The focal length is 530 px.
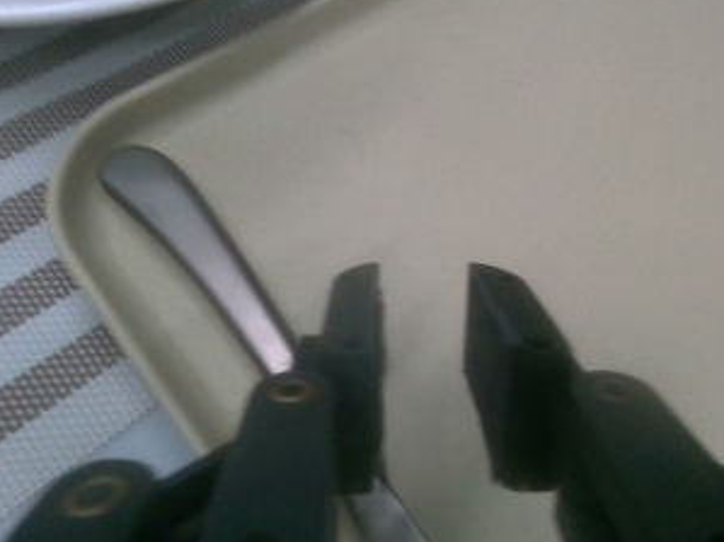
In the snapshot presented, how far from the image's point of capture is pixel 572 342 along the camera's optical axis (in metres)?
0.143

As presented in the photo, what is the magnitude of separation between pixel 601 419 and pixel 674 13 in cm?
19.3

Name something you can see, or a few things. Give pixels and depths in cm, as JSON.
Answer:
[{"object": "metal spoon", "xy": [185, 235], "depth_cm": 14.0}]

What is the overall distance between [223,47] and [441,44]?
7.0 centimetres

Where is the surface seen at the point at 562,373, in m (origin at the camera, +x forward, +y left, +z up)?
(0.074, -0.029, -0.015)

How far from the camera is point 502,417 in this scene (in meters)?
0.077

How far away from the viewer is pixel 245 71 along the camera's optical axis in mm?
157

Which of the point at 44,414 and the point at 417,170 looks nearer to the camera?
the point at 44,414

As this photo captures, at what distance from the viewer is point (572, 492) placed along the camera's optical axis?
0.224 ft

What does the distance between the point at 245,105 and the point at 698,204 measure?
0.144m

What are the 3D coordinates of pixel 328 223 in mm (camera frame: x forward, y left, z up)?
(147, 9, 13)

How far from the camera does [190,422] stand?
0.115 meters

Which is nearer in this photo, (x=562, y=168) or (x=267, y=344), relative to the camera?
(x=267, y=344)

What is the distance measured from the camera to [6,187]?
0.143 metres

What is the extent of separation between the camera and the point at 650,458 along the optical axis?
0.056 metres

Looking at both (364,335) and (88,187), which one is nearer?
(364,335)

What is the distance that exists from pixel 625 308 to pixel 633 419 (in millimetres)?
95

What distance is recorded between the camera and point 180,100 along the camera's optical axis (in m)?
0.150
